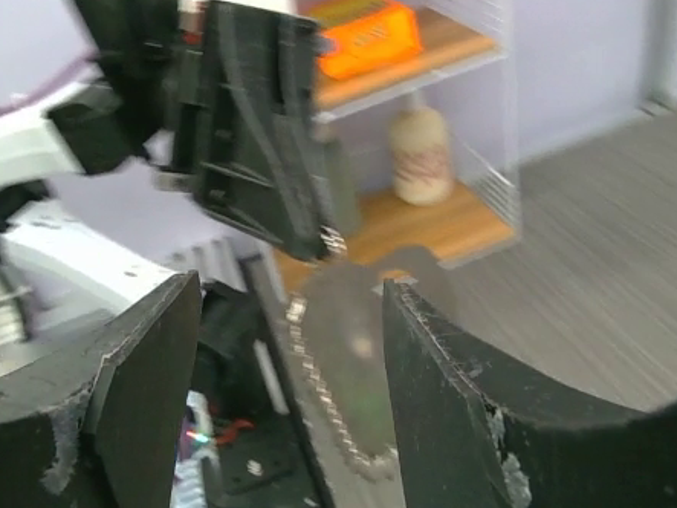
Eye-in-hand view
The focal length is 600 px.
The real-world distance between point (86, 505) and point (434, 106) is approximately 81.0 cm.
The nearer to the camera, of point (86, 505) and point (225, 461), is point (86, 505).
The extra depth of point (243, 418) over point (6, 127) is 17.0 cm.
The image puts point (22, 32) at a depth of 62.8 cm.
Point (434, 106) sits 83.0 cm from the camera.
